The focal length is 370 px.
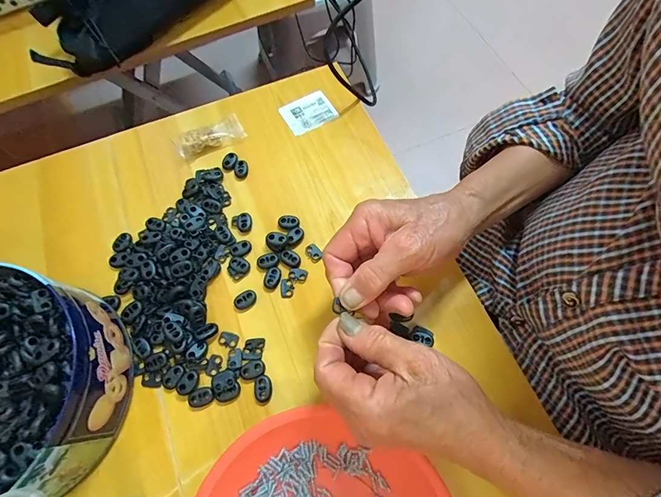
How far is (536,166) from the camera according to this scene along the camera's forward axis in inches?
12.43

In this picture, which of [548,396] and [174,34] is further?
[174,34]

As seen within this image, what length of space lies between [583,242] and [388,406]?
7.64 inches

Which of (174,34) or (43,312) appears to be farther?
(174,34)

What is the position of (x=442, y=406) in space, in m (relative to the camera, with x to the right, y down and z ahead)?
(0.065, 0.093, 0.215)

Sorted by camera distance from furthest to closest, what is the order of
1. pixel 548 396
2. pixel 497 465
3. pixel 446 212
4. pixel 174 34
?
pixel 174 34, pixel 548 396, pixel 446 212, pixel 497 465

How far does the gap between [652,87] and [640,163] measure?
100 mm

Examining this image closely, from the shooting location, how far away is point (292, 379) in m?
0.322

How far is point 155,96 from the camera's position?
74.0cm

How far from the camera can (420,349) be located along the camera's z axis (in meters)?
0.234

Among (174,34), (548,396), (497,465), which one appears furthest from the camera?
(174,34)

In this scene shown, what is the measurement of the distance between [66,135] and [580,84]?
1.389 m

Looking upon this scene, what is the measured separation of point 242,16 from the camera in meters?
0.551

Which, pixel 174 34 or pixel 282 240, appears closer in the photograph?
pixel 282 240

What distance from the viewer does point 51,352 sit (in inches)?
10.53

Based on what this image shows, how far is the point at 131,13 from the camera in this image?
512mm

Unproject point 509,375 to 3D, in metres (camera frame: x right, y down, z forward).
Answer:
(0.162, 0.115, 0.334)

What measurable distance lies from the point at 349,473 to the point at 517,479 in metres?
0.128

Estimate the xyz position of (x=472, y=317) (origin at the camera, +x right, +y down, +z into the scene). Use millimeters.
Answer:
(133, 64, 345)

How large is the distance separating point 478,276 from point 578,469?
0.187 metres

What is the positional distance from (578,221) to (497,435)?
0.573ft

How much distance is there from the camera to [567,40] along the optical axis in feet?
4.010

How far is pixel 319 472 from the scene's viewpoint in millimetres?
292
